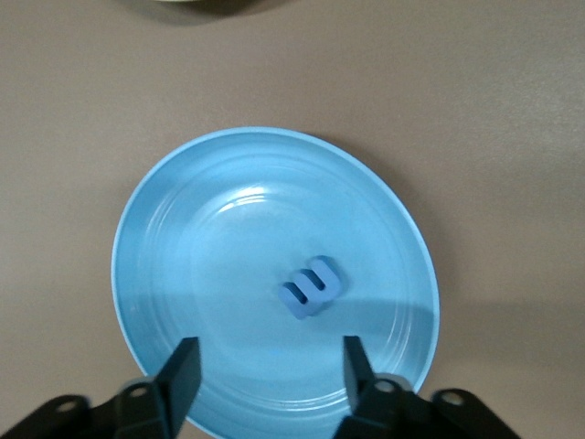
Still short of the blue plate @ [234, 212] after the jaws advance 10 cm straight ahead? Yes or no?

no

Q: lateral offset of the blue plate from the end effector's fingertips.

My estimate is 2.5 cm left.

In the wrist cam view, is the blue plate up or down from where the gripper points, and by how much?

Looks like 5.8 cm up.

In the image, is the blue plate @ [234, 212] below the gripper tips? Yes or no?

No.

